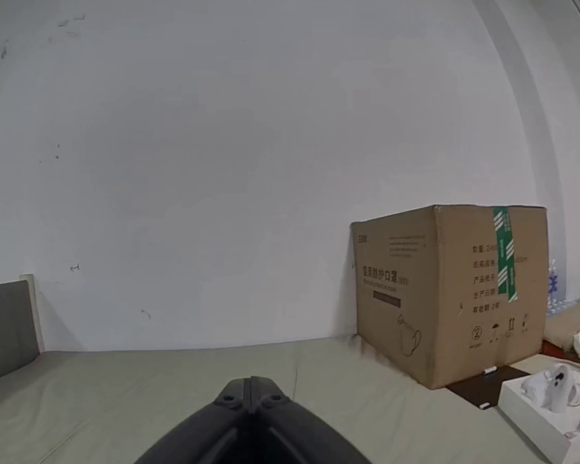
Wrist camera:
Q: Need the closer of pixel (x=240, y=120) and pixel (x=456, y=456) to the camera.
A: Pixel (x=456, y=456)
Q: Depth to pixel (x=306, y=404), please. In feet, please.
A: 2.2 ft
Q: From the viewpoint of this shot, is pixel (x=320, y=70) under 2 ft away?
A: Nope
